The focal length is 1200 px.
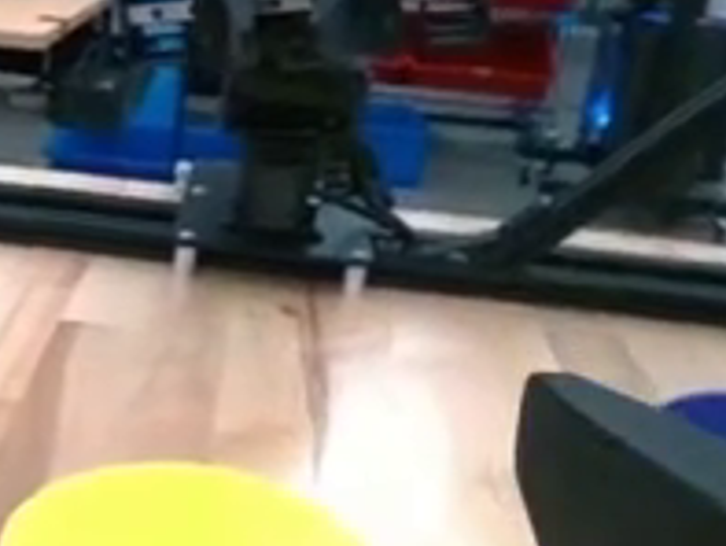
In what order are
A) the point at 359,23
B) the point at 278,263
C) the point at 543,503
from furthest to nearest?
the point at 278,263 > the point at 359,23 > the point at 543,503

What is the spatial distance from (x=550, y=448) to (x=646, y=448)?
0.049 ft

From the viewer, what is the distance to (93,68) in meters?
2.386

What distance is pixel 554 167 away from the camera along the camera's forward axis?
3.836 meters

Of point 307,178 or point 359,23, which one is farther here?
point 307,178

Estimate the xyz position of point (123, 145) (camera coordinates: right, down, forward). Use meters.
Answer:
(-0.480, -0.255, 2.350)

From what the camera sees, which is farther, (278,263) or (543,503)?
(278,263)

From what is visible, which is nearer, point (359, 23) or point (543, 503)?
point (543, 503)

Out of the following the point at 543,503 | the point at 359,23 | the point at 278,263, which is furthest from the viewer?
the point at 278,263

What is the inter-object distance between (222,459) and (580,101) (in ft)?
11.555

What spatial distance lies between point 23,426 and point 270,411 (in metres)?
0.122

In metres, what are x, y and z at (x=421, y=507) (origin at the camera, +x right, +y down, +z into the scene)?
(0.022, 0.098, 0.523)

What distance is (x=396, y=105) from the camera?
3.705m

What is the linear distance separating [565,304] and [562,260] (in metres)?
0.039

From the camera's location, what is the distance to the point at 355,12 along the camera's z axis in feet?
1.855

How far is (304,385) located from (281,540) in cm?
20.8

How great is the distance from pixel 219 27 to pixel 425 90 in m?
3.300

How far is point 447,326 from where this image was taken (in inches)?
28.80

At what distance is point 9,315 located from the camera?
641 mm

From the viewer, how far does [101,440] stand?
20.77 inches

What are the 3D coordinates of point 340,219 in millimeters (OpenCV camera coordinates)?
(-18, -36, 814)

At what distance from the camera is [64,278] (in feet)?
2.326

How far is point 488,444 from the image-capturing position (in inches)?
23.28
